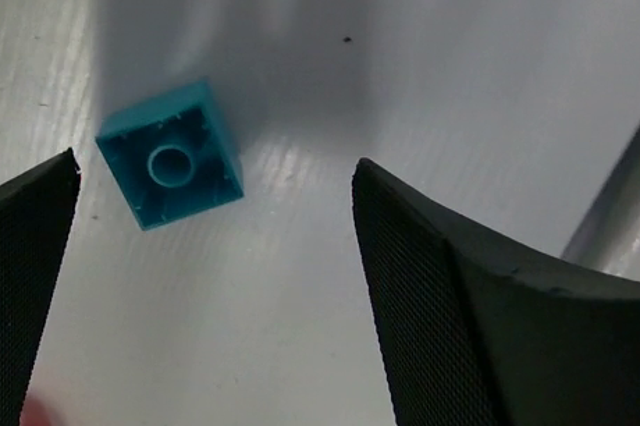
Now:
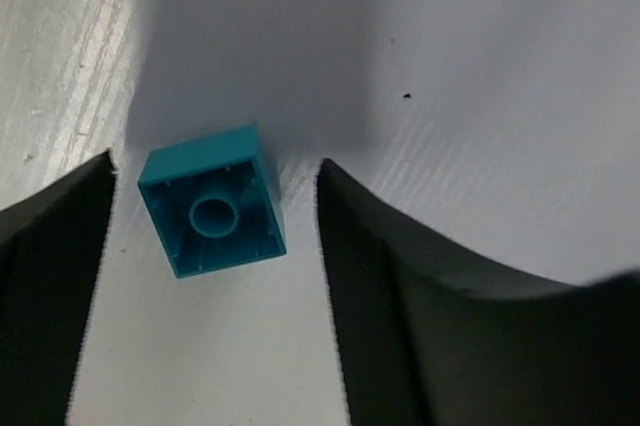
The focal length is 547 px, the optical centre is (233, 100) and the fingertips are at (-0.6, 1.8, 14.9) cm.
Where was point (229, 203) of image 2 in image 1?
[185, 151]
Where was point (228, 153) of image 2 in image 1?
[180, 104]
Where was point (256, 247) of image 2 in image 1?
[215, 192]
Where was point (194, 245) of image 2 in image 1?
[157, 197]
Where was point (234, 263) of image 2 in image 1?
[195, 211]
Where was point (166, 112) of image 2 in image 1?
[121, 75]
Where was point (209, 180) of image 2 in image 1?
[165, 132]
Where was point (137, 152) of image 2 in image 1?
[97, 117]
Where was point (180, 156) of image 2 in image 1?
[136, 113]
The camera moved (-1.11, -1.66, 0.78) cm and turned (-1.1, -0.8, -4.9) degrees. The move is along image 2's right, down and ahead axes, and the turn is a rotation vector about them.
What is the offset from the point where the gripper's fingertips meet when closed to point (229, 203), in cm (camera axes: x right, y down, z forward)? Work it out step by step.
Same point in image 1: (185, 151)
Lens distortion: small
Without the rotation = (185, 151) rotated by (1.1, 0.8, 4.9) degrees = (189, 136)
Parallax in y = 136 − 203 = -67 px
Pixels from centre = 136 − 100 = 36 px
Depth = (focal length × move down − pixels from centre × move ahead) ÷ parallax = (547 × (-1.66) − 36 × 0.78) ÷ (-67) = (-908.02 − 28.08) ÷ (-67) = -936.1 ÷ (-67) = 14.0 cm
Right of the camera = (x − centre x) × depth ÷ focal length = (229 − 233) × 14.0 ÷ 547 = -0.1 cm
Down from the camera = (y − centre y) × depth ÷ focal length = (203 − 100) × 14.0 ÷ 547 = 2.6 cm
Offset = (right, down, depth) − fingertips = (-0.1, 2.6, 14.0) − (-0.6, 1.8, 14.9) = (0.5, 0.8, -0.9) cm
Between the fingers? yes
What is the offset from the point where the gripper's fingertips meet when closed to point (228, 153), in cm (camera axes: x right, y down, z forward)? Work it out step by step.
Same point in image 1: (180, 104)
Lens distortion: small
Without the rotation = (180, 104) rotated by (1.1, 0.8, 4.9) degrees = (188, 89)
Parallax in y = 89 − 153 = -64 px
Pixels from centre = 89 − 100 = -11 px
Depth = (focal length × move down − pixels from centre × move ahead) ÷ parallax = (547 × (-1.66) − (-11) × 0.78) ÷ (-64) = (-908.02 − (-8.58)) ÷ (-64) = -899.44 ÷ (-64) = 14.1 cm
Right of the camera = (x − centre x) × depth ÷ focal length = (228 − 233) × 14.1 ÷ 547 = -0.1 cm
Down from the camera = (y − centre y) × depth ÷ focal length = (153 − 100) × 14.1 ÷ 547 = 1.4 cm
Offset = (right, down, depth) − fingertips = (-0.1, 1.4, 14.1) − (-0.6, 1.8, 14.9) = (0.5, -0.4, -0.8) cm
Between the fingers? yes
